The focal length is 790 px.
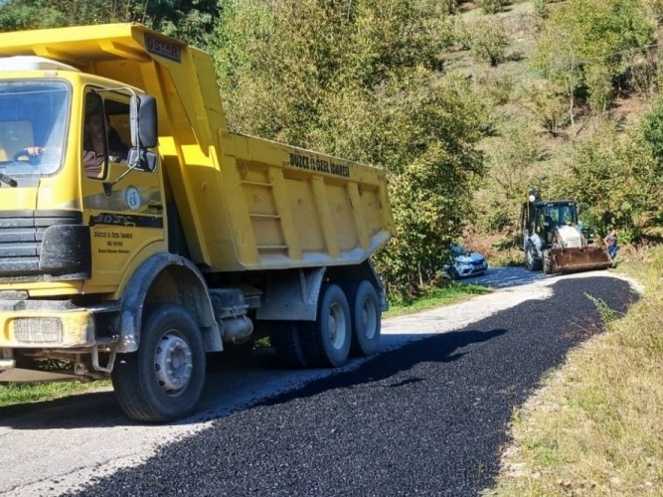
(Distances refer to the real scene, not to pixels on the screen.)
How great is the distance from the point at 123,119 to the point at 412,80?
667 inches

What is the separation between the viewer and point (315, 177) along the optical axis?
9.42 meters

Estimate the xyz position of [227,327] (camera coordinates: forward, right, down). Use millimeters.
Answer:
(7570, -1001, 758)

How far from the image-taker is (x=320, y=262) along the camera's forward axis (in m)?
9.18

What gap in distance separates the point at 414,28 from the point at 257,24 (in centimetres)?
508

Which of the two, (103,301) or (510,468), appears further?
(103,301)

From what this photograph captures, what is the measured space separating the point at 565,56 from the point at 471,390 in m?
45.9

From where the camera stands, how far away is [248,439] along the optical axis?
5.72 m

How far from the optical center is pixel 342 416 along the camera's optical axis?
628cm

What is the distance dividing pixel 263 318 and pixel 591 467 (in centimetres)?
489

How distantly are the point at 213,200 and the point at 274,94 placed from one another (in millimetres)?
15490

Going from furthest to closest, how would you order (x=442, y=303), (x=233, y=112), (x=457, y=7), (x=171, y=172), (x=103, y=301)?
(x=457, y=7) → (x=233, y=112) → (x=442, y=303) → (x=171, y=172) → (x=103, y=301)

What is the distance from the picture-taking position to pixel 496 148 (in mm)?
41192

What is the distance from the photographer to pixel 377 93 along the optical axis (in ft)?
74.2

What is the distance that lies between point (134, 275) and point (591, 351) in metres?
4.81

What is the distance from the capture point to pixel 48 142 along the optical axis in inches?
224

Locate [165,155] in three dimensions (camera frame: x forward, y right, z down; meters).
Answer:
(7.29, -1.53, -0.86)

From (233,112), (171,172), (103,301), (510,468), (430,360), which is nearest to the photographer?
(510,468)

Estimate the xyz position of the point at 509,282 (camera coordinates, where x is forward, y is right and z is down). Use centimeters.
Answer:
(2430, 548, 106)

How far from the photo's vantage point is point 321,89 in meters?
22.4

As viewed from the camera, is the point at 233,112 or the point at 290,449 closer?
the point at 290,449

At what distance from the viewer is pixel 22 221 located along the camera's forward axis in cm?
542

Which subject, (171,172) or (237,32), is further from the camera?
(237,32)
